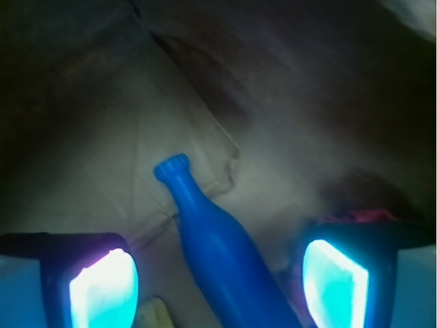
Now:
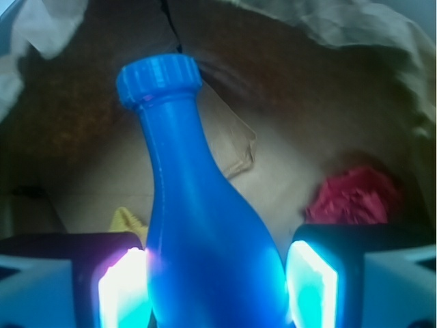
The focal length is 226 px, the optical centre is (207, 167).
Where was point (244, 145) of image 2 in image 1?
[223, 160]
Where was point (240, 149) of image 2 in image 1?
[217, 166]
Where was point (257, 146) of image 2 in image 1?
[240, 162]
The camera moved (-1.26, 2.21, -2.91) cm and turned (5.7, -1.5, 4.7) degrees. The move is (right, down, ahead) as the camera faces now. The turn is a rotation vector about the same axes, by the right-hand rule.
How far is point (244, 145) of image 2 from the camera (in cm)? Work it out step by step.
Match in image 1: (223, 160)
Lens distortion: small
Without the rotation = (223, 160) rotated by (-5.7, 1.5, -4.7) degrees = (229, 181)
Shift in y = 181 − 145 = 36 px
Pixels from centre = 181 − 167 = 14 px
Depth = (focal length × move down − pixels from centre × move ahead) ÷ shift = (226 × 2.21 − 14 × (-2.91)) ÷ 36 = (499.46 − (-40.74)) ÷ 36 = 540.2 ÷ 36 = 15.0 cm
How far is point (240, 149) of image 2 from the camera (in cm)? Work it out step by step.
Match in image 1: (217, 166)
Lens distortion: small
Without the rotation = (217, 166) rotated by (-5.7, 1.5, -4.7) degrees = (224, 187)
Shift in y = 187 − 149 = 38 px
Pixels from centre = 187 − 167 = 20 px
Depth = (focal length × move down − pixels from centre × move ahead) ÷ shift = (226 × 2.21 − 20 × (-2.91)) ÷ 38 = (499.46 − (-58.2)) ÷ 38 = 557.66 ÷ 38 = 14.7 cm
